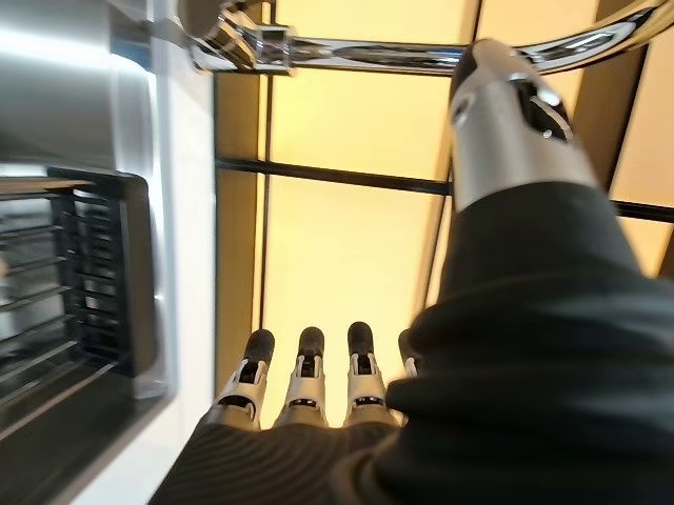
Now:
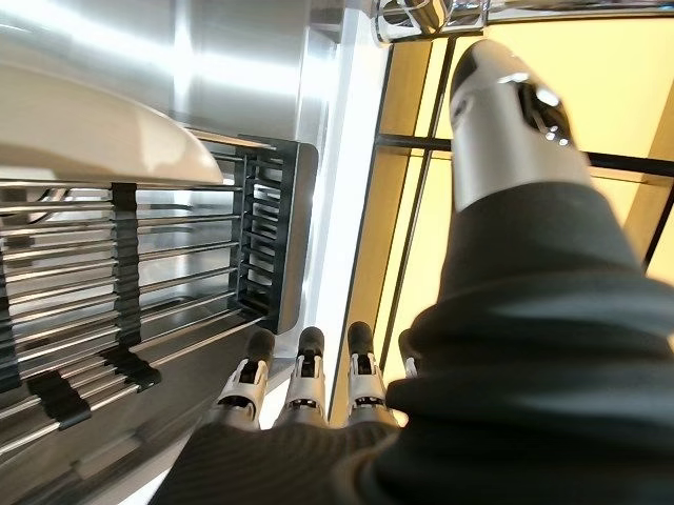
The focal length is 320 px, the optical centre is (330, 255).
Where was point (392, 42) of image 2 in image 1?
[213, 72]
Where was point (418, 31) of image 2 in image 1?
[234, 66]
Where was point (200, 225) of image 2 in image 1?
[17, 275]
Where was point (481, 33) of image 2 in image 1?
[290, 74]
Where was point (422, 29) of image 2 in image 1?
[237, 66]
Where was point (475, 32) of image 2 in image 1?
[285, 72]
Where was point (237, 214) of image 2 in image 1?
[62, 255]
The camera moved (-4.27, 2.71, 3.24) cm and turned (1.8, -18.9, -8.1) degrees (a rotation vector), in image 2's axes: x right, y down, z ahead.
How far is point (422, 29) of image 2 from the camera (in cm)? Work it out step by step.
In image 1: (237, 66)
Lens distortion: small
With the camera's turn undone = (237, 66) rotated by (-1.8, 18.9, 8.1) degrees = (371, 81)
Parallax in y = 81 − 29 = 52 px
Pixels from centre = 81 − 255 = -174 px
Depth = (focal length × move down − pixels from centre × move ahead) / parallax = (320 × 2.71 − (-174) × 3.24) / 52 = (867.2 − (-563.76)) / 52 = 1430.96 / 52 = 27.5 cm
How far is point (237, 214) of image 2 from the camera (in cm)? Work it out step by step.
In image 1: (62, 255)
Lens distortion: small
With the camera's turn undone = (62, 255) rotated by (-1.8, 18.9, 8.1) degrees = (208, 240)
Parallax in x = 208 − 237 = -29 px
Pixels from centre = 208 − 330 = -122 px
Depth = (focal length × move right − pixels from centre × move ahead) / parallax = (320 × (-4.27) − (-122) × 3.24) / (-29) = (-1366.4 − (-395.28)) / (-29) = -971.12 / (-29) = 33.5 cm
